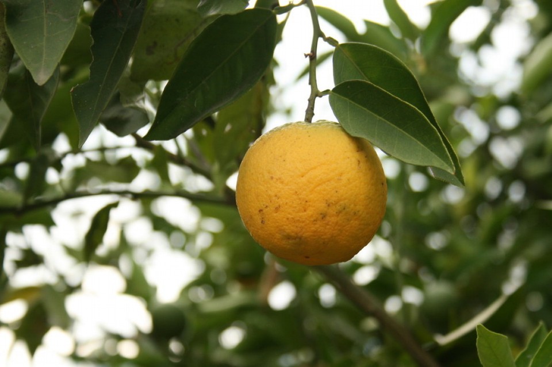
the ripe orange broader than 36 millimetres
yes
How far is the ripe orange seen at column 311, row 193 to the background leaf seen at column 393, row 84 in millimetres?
67 millimetres
